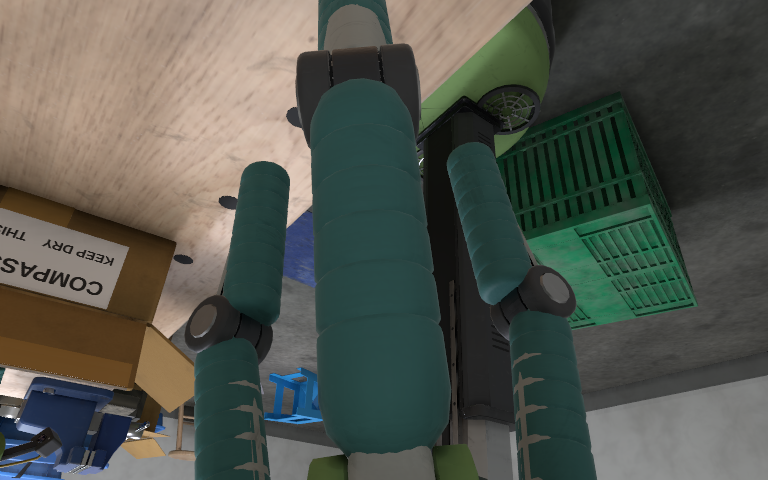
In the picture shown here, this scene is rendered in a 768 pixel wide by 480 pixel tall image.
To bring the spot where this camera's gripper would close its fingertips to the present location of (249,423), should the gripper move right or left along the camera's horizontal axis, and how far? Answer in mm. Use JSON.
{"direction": "left", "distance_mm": 22}

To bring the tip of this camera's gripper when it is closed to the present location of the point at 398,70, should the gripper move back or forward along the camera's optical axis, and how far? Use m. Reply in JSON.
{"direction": "back", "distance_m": 0.064}

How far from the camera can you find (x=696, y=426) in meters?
2.902

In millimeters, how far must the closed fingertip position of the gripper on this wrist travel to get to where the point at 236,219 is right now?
39

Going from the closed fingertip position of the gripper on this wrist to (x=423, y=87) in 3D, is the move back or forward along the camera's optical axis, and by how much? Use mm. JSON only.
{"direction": "forward", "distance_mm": 176}

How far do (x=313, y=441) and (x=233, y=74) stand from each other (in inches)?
198.75

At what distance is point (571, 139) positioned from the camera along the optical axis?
135.0 cm

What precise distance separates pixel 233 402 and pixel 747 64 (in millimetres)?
1524

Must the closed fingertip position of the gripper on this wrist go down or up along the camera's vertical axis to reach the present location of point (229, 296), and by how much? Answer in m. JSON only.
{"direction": "down", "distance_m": 0.037}

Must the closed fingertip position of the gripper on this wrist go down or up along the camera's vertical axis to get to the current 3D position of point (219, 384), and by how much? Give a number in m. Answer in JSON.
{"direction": "down", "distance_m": 0.054}

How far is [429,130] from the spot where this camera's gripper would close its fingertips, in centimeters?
102.9

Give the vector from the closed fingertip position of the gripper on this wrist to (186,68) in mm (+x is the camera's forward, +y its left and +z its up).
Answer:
(172, 112, 77)

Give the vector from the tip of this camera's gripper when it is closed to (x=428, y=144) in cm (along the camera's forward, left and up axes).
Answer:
(98.9, -10.2, 18.5)

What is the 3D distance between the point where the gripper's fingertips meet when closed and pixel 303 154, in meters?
0.240

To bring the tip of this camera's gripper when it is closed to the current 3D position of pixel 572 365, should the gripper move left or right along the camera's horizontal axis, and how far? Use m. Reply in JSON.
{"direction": "right", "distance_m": 0.044}

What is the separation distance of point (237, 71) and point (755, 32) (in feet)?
4.342

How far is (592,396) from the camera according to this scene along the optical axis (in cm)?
347.8

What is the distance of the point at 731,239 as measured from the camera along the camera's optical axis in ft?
6.134

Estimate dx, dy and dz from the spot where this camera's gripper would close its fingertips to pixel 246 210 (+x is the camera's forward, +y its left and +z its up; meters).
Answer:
(0.003, 0.031, -0.016)

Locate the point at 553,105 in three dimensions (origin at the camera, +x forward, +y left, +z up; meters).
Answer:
(1.375, -0.455, 0.361)
